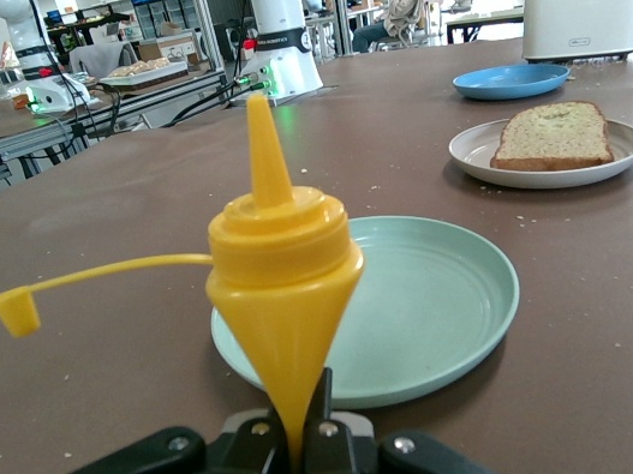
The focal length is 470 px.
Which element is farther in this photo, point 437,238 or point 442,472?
point 437,238

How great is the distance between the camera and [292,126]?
843 millimetres

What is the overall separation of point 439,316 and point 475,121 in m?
0.48

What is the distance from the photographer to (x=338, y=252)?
0.386 ft

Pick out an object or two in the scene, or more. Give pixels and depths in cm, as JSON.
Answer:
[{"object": "bread", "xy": [553, 135], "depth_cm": 49.7}, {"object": "plate", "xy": [469, 149], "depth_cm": 54.8}, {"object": "yellow squeeze bottle", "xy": [281, 279], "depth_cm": 11.2}]

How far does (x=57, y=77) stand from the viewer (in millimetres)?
1565

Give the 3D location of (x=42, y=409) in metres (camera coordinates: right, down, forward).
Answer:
(-0.169, 0.107, 0.297)

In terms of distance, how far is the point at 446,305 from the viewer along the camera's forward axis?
30.1 centimetres

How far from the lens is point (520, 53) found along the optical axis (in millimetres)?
1167

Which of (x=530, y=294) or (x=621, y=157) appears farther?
(x=621, y=157)

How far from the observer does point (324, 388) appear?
141mm

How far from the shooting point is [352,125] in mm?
782

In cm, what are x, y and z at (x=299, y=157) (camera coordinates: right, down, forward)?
(-2.3, -11.4, 67.1)

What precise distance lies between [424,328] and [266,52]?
3.039ft

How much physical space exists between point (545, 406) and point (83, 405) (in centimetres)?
26.7

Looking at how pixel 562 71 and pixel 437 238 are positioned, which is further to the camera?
pixel 562 71

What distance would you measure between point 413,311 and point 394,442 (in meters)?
0.20

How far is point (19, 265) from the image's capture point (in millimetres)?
499
